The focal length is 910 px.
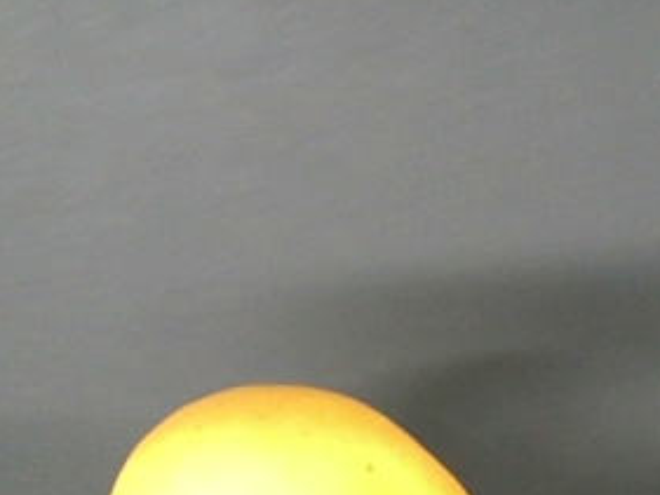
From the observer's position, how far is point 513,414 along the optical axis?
0.235 meters

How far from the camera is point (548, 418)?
0.235 meters

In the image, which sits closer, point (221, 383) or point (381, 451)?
point (381, 451)

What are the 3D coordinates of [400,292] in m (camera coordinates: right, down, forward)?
(0.018, 0.012, 0.234)

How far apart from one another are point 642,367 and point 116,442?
5.51 inches

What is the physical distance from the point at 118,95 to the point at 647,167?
134 millimetres

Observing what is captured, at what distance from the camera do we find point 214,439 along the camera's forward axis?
0.129 meters

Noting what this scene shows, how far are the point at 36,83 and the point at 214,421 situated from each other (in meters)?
0.134

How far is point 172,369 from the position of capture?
0.782ft

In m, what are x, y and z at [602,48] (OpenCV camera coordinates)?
(0.068, -0.049, 0.227)

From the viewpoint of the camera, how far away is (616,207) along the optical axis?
23.0cm

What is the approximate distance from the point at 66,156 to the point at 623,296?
0.480 feet

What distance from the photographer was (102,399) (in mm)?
240

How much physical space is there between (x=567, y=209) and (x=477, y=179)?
2.4 cm

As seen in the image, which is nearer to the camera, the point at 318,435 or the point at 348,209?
the point at 318,435

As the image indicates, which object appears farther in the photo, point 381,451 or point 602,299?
point 602,299

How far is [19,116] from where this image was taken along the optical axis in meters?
0.235

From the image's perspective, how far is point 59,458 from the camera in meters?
0.242

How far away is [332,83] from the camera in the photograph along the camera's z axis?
0.756 feet

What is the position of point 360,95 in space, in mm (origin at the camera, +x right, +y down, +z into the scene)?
(8, -38, 230)

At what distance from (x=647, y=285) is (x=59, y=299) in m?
0.151
